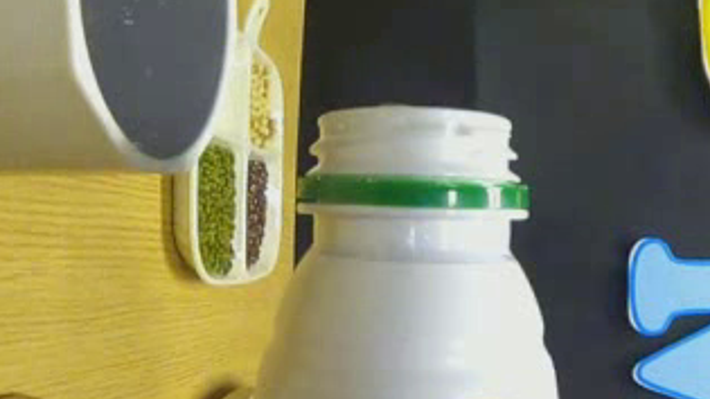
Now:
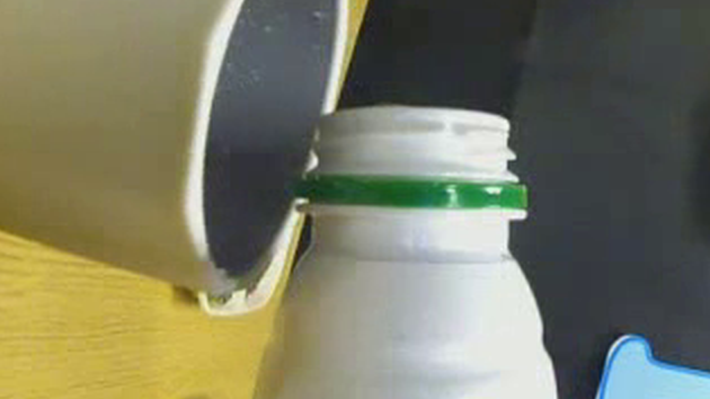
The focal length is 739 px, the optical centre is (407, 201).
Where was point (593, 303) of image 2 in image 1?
[602, 210]
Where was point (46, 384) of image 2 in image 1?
[60, 369]
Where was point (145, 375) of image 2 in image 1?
[164, 355]
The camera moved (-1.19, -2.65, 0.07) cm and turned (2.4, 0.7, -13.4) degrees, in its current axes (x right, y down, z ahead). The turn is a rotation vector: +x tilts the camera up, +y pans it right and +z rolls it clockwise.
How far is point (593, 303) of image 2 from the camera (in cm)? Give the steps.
Match in image 1: (602, 210)
Lens distortion: too large to triangulate
Depth by eye ≈ 73.1 cm
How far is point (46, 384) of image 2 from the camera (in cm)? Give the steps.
Match in image 1: (60, 369)
Lens distortion: too large to triangulate
Depth by eye ≈ 22.9 cm
